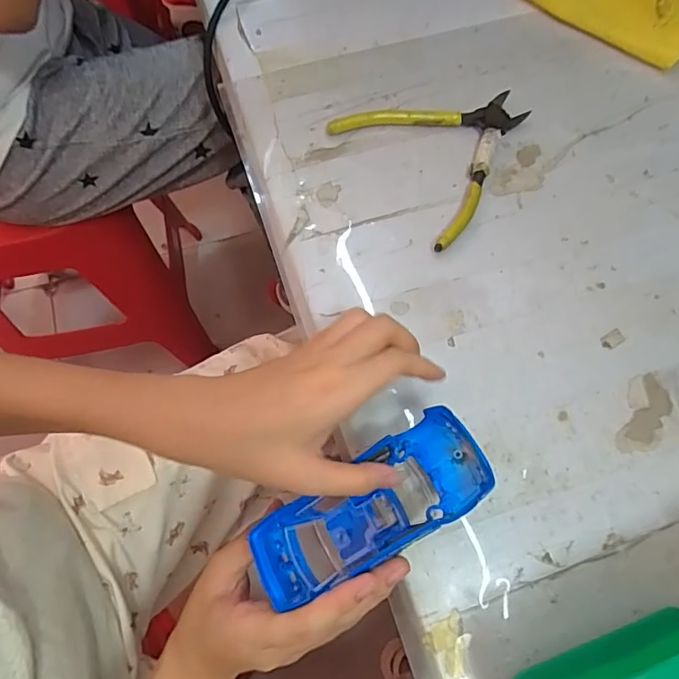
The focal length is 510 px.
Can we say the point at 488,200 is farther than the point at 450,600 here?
Yes

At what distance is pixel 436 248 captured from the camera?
0.358 m

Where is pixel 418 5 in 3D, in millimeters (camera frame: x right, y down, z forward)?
(70, -294, 449)

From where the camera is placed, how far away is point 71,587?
38.8 centimetres

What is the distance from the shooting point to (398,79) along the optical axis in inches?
16.55

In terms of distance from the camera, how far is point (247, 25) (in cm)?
44.3

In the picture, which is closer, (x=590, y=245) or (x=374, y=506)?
(x=374, y=506)

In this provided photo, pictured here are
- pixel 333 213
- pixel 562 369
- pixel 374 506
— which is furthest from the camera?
pixel 333 213

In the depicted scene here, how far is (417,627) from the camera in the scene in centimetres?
27.7

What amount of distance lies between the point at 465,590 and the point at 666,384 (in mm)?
184

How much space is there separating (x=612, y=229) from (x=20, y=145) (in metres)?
0.571

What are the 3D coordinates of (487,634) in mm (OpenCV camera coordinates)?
(80, 159, 274)

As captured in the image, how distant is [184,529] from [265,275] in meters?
0.860

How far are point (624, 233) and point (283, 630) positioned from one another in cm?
34.6

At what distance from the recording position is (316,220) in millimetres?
366

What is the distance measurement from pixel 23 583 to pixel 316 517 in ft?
0.763

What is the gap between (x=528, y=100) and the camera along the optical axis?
1.350ft

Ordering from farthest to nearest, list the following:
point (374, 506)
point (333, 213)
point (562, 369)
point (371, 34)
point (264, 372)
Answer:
point (371, 34), point (333, 213), point (562, 369), point (374, 506), point (264, 372)

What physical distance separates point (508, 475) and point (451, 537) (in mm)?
50

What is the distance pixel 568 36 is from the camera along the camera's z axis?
450 mm

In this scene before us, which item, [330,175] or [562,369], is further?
[330,175]

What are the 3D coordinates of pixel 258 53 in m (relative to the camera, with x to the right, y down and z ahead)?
(-0.068, -0.240, 0.428)

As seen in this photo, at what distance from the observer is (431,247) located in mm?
362
